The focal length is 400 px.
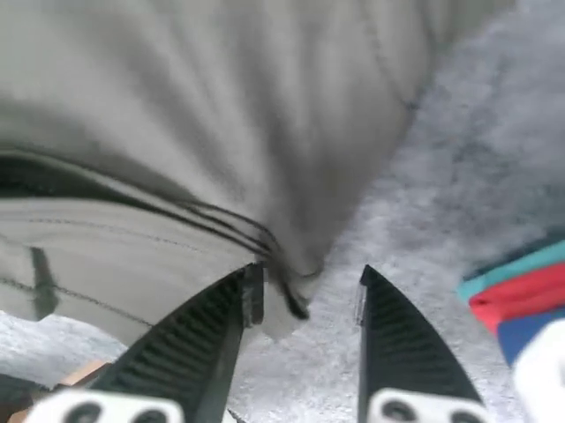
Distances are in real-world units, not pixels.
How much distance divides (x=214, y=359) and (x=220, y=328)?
1.1 cm

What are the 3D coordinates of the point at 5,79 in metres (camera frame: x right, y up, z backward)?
(-0.081, 0.038, -0.112)

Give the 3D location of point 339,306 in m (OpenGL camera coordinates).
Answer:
(0.019, -0.037, -0.155)

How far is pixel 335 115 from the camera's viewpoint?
0.10m

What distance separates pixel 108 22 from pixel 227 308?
79 millimetres

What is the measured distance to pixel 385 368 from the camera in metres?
0.09

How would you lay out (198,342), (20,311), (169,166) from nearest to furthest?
(198,342)
(169,166)
(20,311)

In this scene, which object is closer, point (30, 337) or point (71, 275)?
point (71, 275)

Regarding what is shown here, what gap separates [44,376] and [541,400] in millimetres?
258

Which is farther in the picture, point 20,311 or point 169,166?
point 20,311

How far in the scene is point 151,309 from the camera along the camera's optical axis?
16.3cm

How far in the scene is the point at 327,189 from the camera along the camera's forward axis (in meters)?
0.12

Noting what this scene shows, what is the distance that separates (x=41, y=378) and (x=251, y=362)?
141 millimetres

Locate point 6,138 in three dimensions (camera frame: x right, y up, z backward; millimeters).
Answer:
(-85, 22, -118)

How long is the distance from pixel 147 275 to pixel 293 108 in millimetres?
85

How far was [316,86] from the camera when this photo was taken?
0.10 meters

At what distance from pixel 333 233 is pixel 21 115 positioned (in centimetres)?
9.9

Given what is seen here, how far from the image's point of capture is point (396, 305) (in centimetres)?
11.0

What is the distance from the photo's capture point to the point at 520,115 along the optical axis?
0.322 ft

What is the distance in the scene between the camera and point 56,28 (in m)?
0.10

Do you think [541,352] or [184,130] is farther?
[184,130]

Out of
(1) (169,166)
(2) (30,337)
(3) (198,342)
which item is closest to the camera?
(3) (198,342)

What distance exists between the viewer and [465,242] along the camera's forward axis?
0.413ft
